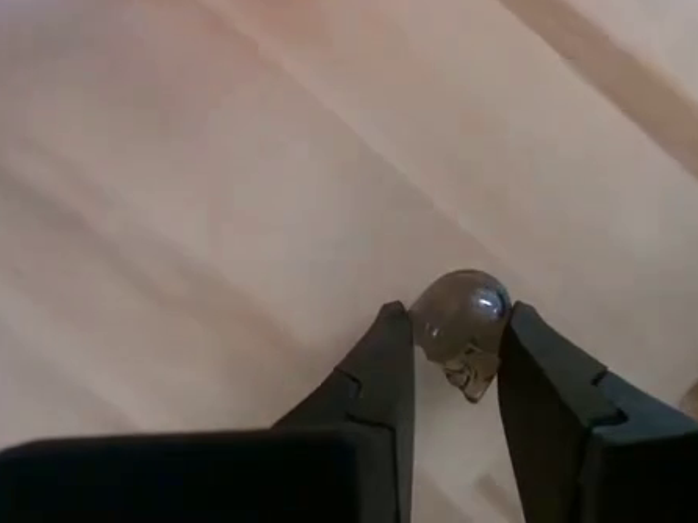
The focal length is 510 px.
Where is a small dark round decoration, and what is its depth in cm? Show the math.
Position in the image: (459, 323)
Edges: (434, 363), (505, 292)
Size in pixels = sqrt((505 - 434)^2 + (363 - 292)^2) = 100 px
Physical size: about 2.1 cm
Distance = focal length * physical size / size in pixels = 510 * 2.1 / 100 = 10.7 cm
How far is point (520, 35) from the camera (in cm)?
11.4
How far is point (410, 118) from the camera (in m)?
0.116
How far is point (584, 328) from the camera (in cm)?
11.9
